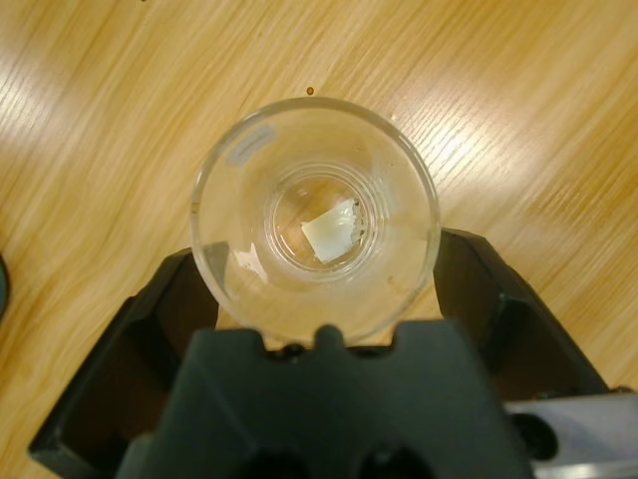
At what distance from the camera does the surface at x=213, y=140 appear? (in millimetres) Roughly 158 millimetres from the viewpoint.
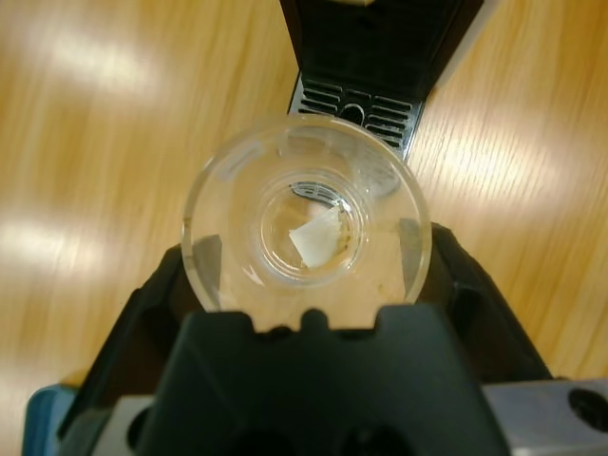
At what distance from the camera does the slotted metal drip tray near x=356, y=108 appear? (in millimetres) Roughly 183 millimetres from the viewpoint.
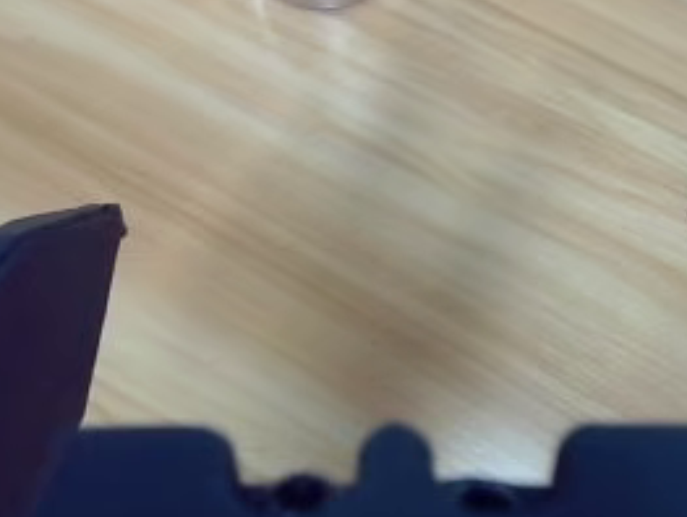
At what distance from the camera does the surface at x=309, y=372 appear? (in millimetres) Roughly 319 millimetres from the viewpoint.
